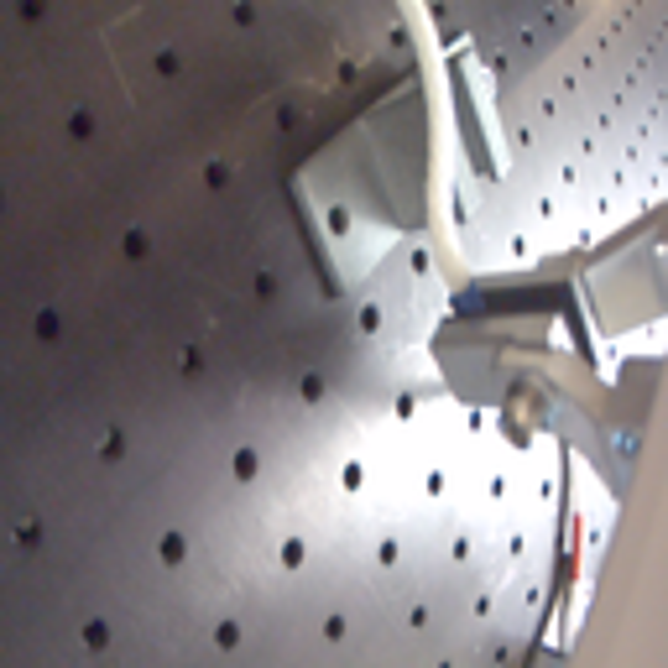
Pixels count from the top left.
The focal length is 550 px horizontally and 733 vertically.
So how far away from us is the clip located at column 394, row 180 in this picture? I need it in cm. Leave out the unit.
15.5
Estimate the distance that separates pixel column 425, row 487 and the clip located at column 394, row 180. I need it in cm. Leave out the unit.
7.4
In this picture, how far from the camera is pixel column 185, row 133? I need it in cm. Leave out the unit.
12.5
Seen from the camera, which is farther off, pixel column 362, row 101 or pixel column 153, row 514?
pixel column 362, row 101
Let me check the distance from pixel column 185, row 133 to pixel column 253, row 576. I need it in cm. Leave out the unit.
8.6
Quick one: depth of pixel column 310, row 216? I need it in cm. Leave out the unit.
14.4
Distance of pixel column 91, row 263 from the lens? I need it in cm. Leave out the unit.
11.2
